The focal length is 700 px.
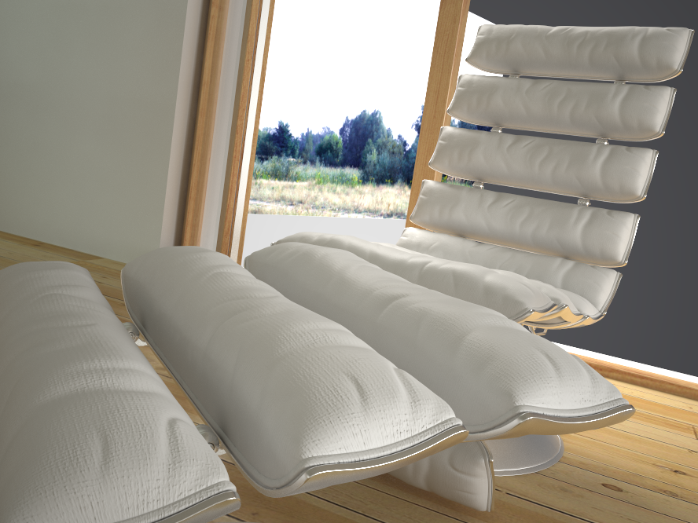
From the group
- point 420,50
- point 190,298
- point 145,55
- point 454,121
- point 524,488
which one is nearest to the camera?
point 190,298

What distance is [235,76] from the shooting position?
2014 millimetres

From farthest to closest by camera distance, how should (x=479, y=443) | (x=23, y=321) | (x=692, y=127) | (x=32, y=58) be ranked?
1. (x=32, y=58)
2. (x=692, y=127)
3. (x=479, y=443)
4. (x=23, y=321)

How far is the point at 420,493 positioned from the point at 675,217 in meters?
1.28

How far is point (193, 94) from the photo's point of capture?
2681 millimetres

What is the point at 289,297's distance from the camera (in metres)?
0.83

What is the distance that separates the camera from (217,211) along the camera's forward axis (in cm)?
210

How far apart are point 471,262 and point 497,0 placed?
1.03 m

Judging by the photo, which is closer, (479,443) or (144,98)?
(479,443)

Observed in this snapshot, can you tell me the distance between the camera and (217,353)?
1.87 feet

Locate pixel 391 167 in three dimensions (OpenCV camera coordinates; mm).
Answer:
(1468, -3279, 24188)

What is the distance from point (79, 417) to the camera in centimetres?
41

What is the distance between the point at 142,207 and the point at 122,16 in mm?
746

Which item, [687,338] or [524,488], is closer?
[524,488]

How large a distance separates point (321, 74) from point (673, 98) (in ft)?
65.2

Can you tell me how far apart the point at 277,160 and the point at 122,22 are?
1759 cm

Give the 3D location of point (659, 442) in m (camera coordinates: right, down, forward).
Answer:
(0.72, 0.42, 1.63)

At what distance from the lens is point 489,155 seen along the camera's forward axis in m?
1.75

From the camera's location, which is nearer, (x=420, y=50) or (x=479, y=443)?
(x=479, y=443)

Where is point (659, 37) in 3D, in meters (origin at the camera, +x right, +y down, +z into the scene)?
(0.74, -0.53, 1.62)

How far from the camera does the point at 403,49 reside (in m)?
23.4

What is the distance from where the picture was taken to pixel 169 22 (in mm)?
2590

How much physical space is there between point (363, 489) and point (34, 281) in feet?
2.34
